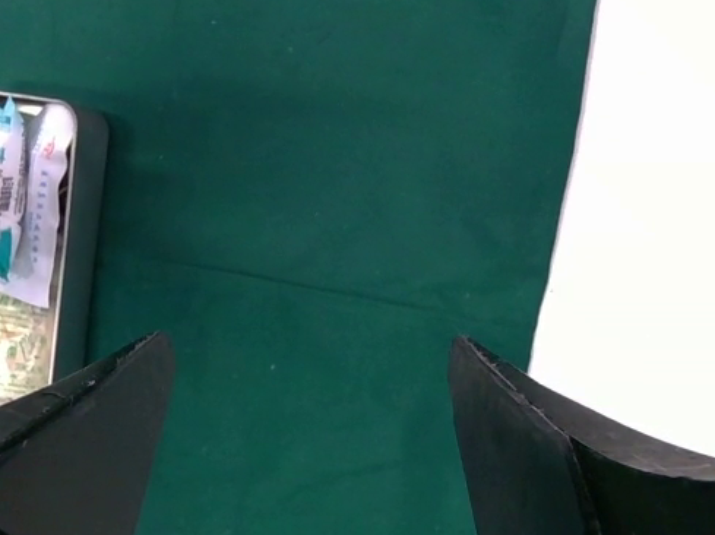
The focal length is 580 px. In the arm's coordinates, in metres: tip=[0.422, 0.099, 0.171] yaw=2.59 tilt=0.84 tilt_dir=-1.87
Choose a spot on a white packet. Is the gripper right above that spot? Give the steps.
White packet: pixel (28, 282)
Going straight down, the gripper lands at: (402, 291)
Gap right in the picture ≈ -0.208 m
Gap up in the picture ≈ 0.004 m
Picture right, in the arm's axes = (cos(yaw), sin(yaw)) = (cos(2.59), sin(2.59)) = (-0.852, 0.524)
Picture up, in the arm's axes = (-sin(yaw), cos(yaw)) = (-0.524, -0.852)
Move = gap right × picture right + gap up × picture up = -0.208 × (-0.852, 0.524) + 0.004 × (-0.524, -0.852) = (0.175, -0.112) m
Target = tip + move = (0.422, 0.099) + (0.175, -0.112) = (0.597, -0.013) m
Length of the move = √(0.175² + (-0.112)²) = 0.208 m
Lined up (within 0.02 m)? 0.208 ≥ 0.02, so no
